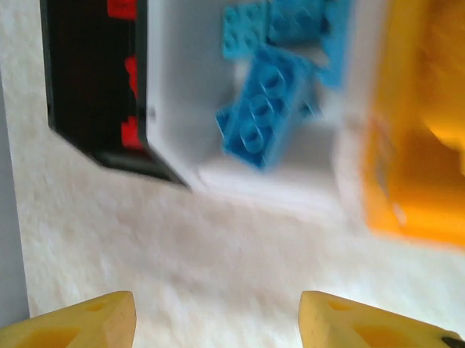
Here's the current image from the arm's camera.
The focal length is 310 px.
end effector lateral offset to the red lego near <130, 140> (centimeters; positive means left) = 7.2
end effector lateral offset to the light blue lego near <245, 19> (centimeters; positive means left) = -1.9
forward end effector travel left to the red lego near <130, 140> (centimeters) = 18.8
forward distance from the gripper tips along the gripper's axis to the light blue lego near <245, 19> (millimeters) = 156
